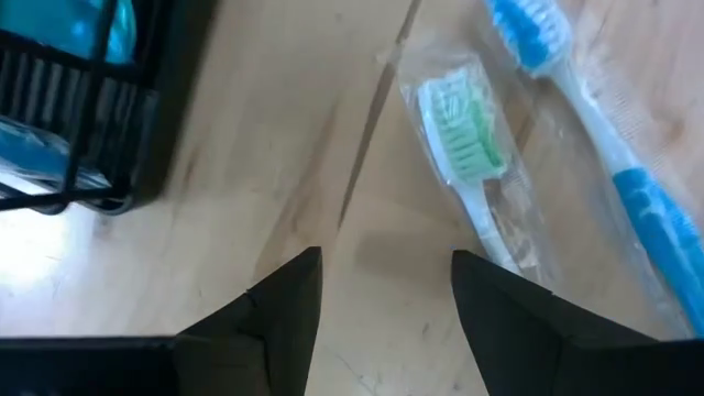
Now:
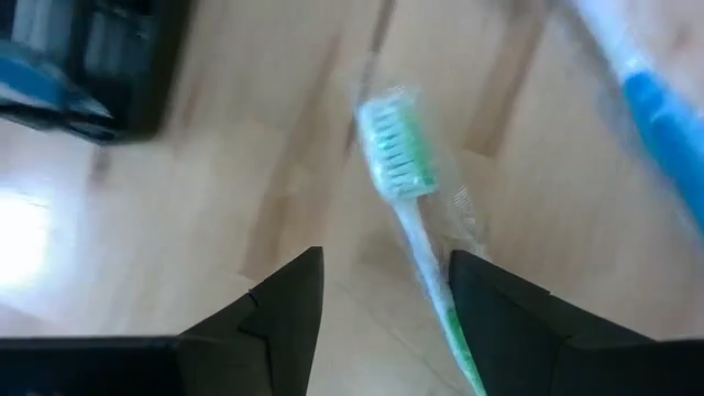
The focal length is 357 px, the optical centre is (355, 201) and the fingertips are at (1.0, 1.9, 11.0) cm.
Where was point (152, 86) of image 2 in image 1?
[156, 149]
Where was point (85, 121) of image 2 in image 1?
[84, 197]
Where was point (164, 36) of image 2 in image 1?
[170, 102]
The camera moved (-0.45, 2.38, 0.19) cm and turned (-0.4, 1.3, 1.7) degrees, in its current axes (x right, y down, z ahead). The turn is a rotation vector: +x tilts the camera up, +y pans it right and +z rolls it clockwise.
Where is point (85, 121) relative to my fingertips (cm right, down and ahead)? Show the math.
In image 1: (84, 197)
Lens distortion: small
Corrected for the turn = (84, 197) rotated by (0.4, -1.3, -1.7) degrees = (71, 203)
Shift in y = 203 − 121 = 82 px
Pixels from centre = 203 − 201 = 2 px
Depth = (focal length × move down − pixels from centre × move ahead) / shift = (357 × 2.38 − 2 × 0.19) / 82 = (849.66 − 0.38) / 82 = 849.28 / 82 = 10.4 cm
Right of the camera ≈ -8.0 cm
Down from the camera ≈ -2.4 cm
Offset = (right, down, depth) − fingertips = (-8.0, -2.4, 10.4) − (1.0, 1.9, 11.0) = (-9.0, -4.3, -0.6) cm
Between the fingers? no
